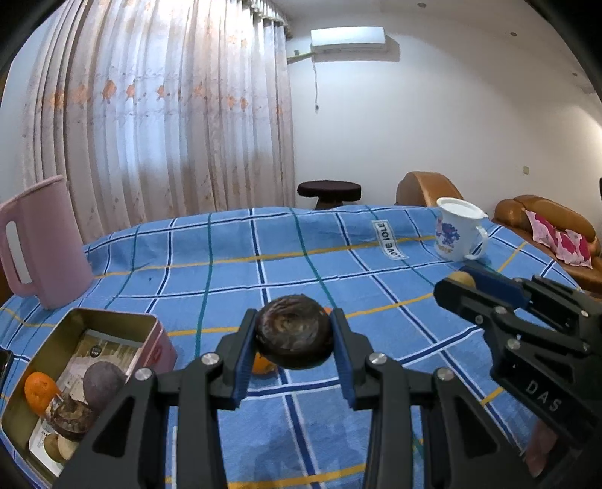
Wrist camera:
The real width of the dark brown wrinkled fruit at x=293, y=331 is roughly 3.5 cm.
The camera sees the dark brown wrinkled fruit at x=293, y=331 at a depth of 9.9 cm.
